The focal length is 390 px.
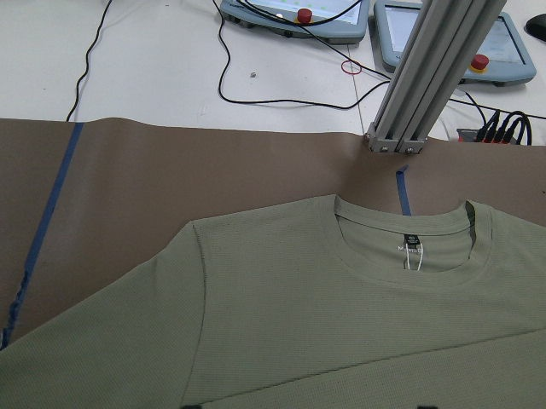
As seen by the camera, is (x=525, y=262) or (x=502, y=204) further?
(x=502, y=204)

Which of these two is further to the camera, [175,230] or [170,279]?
[175,230]

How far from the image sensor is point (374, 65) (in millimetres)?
781

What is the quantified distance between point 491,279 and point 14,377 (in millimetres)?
467

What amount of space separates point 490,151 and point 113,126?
493mm

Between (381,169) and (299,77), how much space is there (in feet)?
1.08

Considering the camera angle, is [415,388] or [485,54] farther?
[485,54]

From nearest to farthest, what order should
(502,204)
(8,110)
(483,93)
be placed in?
(502,204), (8,110), (483,93)

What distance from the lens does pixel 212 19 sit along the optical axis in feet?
2.70

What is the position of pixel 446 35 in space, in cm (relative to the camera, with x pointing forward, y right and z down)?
(36.6, 16.0, -15.6)

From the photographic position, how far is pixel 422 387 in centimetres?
35.5

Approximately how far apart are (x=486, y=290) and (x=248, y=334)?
25.3 cm

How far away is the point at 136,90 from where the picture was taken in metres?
0.69

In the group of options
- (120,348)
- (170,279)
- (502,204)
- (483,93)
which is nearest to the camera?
(120,348)

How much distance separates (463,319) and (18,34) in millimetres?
877

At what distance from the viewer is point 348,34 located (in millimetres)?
782

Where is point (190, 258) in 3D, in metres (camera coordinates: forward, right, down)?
(0.403, -0.085, 0.057)

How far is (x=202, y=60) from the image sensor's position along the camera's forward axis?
0.75m

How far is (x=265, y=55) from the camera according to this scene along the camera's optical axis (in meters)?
0.77

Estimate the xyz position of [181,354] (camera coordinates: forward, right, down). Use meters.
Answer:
(0.352, -0.083, 0.135)

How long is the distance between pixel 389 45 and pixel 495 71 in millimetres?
206

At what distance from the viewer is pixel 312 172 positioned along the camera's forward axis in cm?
48.3

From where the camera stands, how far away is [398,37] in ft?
2.56
